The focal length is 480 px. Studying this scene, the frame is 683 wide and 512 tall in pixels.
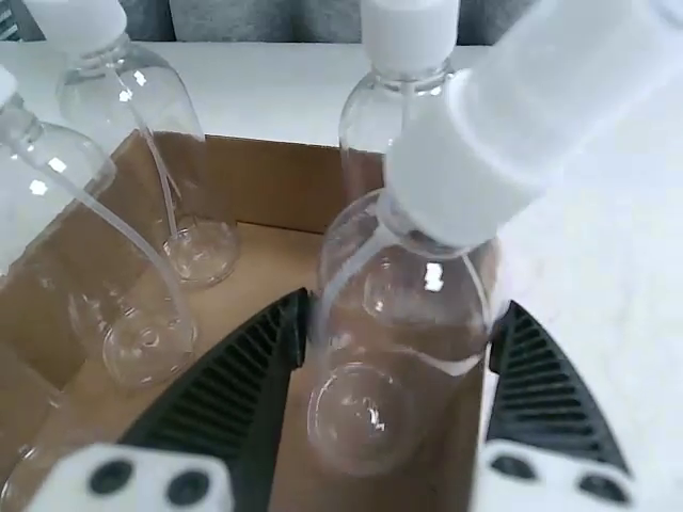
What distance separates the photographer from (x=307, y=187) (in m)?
0.224

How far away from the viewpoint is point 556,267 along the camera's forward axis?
218mm

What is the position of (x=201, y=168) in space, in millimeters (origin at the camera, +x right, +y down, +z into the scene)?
(-65, -39, 210)

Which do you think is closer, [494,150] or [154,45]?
[494,150]

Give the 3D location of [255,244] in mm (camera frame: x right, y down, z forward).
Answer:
(-50, -6, 250)

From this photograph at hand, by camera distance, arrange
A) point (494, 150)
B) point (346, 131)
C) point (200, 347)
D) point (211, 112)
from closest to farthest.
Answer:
1. point (494, 150)
2. point (346, 131)
3. point (200, 347)
4. point (211, 112)

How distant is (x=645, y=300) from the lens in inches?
8.18

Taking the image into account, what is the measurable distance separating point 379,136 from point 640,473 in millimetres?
143

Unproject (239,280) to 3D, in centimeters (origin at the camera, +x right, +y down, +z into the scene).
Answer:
(-5.5, 1.2, 23.7)

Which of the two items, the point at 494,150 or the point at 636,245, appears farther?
the point at 636,245

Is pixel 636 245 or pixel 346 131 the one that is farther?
pixel 636 245

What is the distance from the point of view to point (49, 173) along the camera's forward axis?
0.140 meters

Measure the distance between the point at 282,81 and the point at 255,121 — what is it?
4.8 cm

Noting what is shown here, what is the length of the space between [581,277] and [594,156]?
9.3 centimetres

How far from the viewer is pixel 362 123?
5.71 inches

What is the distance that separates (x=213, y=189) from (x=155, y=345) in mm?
75

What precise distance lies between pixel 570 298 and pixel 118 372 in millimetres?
194

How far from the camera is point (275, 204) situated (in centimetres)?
23.9

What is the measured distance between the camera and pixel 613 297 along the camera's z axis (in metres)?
0.208

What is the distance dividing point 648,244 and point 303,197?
0.540ft

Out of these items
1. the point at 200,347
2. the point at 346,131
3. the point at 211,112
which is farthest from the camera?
the point at 211,112

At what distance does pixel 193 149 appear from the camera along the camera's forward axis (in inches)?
7.85

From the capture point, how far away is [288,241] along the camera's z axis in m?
0.248
